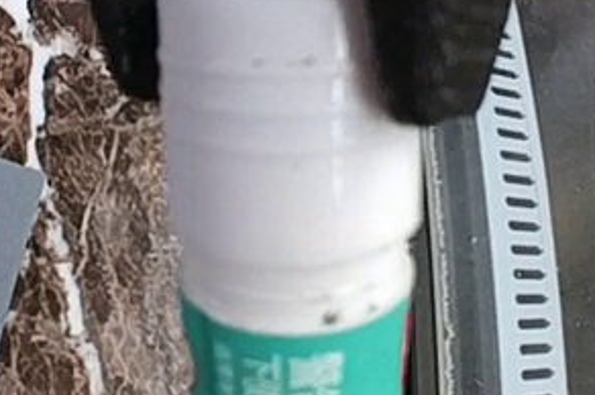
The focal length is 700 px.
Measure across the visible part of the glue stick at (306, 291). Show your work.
Real size ~ 2.1 cm
Edges: (183, 301), (412, 284)
Size in the image = sqrt((412 - 183)**2 + (301 - 284)**2) = 230 px
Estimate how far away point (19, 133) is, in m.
0.228
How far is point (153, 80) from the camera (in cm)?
6.5
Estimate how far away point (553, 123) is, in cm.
32.4
